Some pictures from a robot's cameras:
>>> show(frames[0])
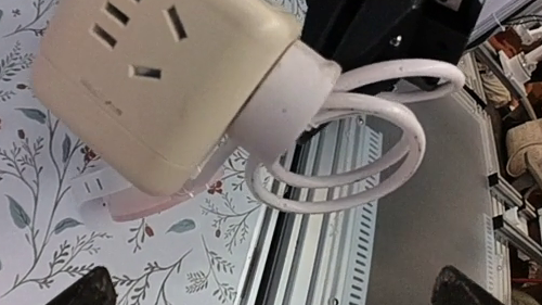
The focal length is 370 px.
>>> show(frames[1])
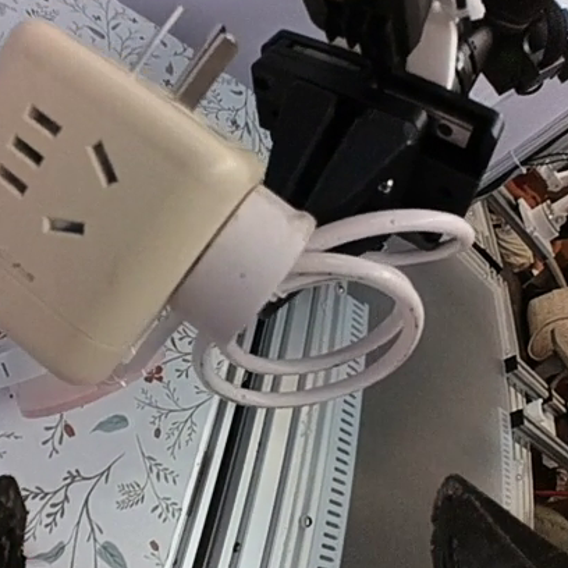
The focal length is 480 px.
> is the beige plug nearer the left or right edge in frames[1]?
Left
